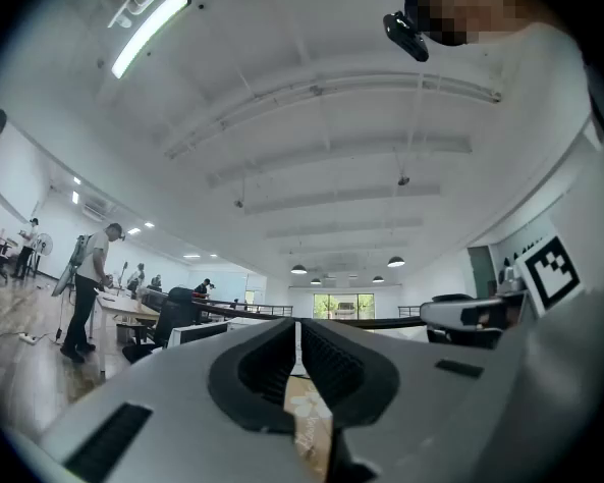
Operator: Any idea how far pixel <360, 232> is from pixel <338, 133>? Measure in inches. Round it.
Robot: 136 in
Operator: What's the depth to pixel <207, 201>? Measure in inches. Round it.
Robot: 131 in
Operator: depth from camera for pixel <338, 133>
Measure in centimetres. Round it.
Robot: 227 cm
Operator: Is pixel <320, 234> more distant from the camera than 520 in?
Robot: No
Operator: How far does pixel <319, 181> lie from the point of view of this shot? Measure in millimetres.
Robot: 3417 mm
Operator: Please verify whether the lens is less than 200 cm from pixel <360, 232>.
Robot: No
